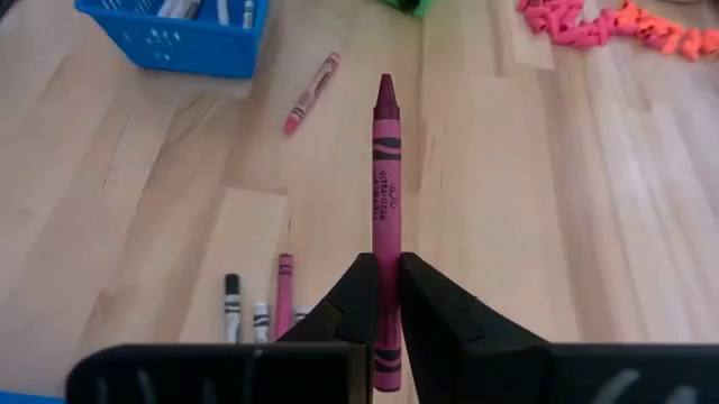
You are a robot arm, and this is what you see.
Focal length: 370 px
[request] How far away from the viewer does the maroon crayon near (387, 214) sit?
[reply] 4.1 inches
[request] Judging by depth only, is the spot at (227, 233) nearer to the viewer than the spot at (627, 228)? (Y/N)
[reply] Y
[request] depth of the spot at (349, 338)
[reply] 2.4 inches
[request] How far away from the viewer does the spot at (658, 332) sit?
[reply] 9.6 inches
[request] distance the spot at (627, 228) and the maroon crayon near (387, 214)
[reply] 10.5 inches
